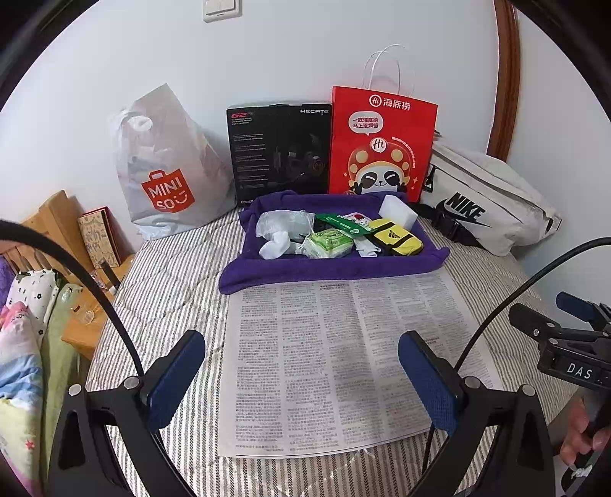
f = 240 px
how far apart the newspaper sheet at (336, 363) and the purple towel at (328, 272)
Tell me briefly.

About 14.4 centimetres apart.

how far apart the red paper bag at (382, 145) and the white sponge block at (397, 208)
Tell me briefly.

About 14.2 centimetres apart.

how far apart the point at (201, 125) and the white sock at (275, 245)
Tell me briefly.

About 36.6 centimetres apart.

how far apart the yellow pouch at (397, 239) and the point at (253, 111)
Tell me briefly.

About 36.8 centimetres apart.

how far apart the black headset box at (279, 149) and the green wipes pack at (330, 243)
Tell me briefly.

About 23.0 centimetres apart.

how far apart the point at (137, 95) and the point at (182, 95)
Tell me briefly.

About 12.7 centimetres apart.

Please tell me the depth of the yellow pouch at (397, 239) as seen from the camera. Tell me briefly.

Roughly 40.4 centimetres from the viewpoint.

